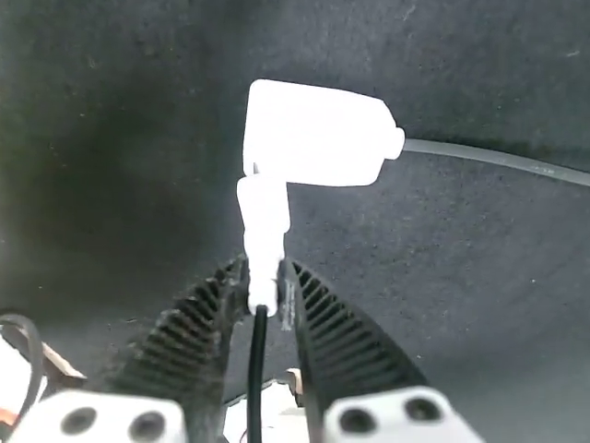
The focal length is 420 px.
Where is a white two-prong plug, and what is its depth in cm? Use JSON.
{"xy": [263, 226], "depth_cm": 13.0}
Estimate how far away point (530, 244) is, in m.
0.186
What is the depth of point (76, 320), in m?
0.230
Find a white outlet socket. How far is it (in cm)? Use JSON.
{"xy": [318, 134], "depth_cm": 13.8}
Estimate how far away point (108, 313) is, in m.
0.226
